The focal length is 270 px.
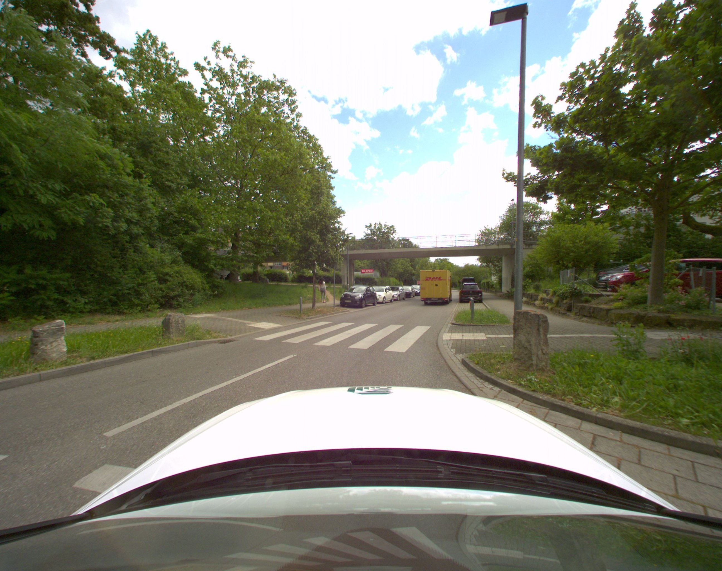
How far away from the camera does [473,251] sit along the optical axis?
1121 inches

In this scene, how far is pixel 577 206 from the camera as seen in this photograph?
34.5ft

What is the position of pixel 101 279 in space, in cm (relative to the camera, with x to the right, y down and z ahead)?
(-985, -16, 1005)

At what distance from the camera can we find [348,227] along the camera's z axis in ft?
48.6

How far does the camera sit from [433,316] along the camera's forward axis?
1298cm

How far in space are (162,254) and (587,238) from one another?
22.8 meters

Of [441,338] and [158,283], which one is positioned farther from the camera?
[158,283]

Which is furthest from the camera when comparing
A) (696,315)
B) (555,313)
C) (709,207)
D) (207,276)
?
(709,207)

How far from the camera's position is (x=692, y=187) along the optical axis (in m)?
8.01

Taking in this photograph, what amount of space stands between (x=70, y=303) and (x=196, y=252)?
16.8ft

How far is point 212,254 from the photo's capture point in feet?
43.6

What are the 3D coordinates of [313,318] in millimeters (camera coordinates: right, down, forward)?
(-2307, 1505, 11921)

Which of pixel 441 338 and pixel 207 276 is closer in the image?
pixel 441 338

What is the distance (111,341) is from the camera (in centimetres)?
575

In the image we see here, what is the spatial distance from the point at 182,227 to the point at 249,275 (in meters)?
31.2

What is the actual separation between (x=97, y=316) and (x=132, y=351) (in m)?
5.61

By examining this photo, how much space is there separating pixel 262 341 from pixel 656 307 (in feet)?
35.3

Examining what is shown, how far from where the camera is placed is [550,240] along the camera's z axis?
17.7 metres

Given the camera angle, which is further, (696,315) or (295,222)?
(295,222)

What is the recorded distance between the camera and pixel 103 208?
8405mm

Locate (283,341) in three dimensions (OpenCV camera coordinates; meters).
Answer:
(-2.20, 1.49, 7.16)

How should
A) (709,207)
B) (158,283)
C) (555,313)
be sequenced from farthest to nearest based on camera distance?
1. (709,207)
2. (555,313)
3. (158,283)

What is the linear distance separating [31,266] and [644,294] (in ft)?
61.0
